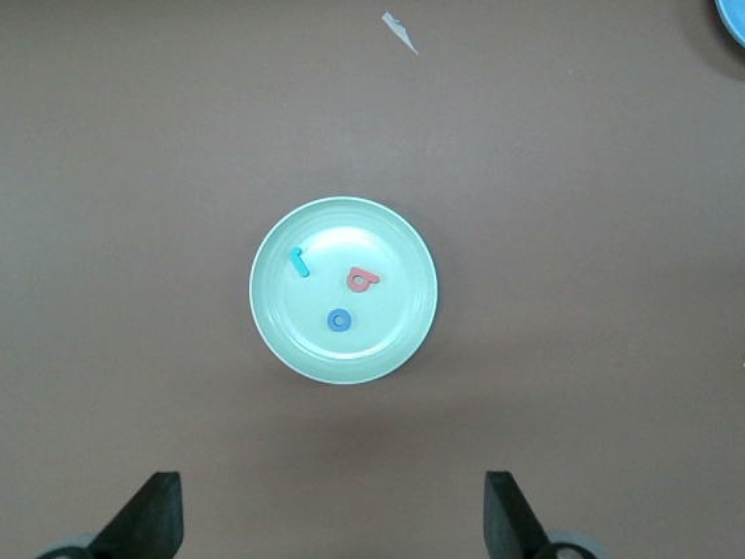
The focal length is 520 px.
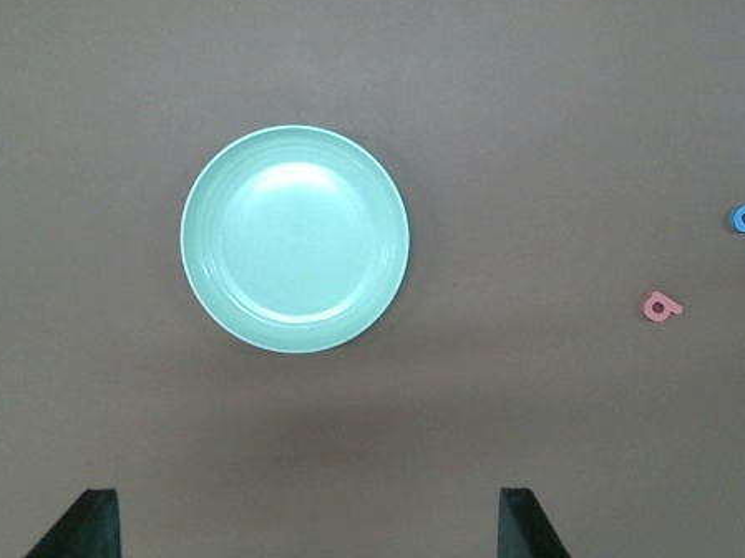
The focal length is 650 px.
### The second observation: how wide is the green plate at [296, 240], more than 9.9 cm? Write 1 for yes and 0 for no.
1

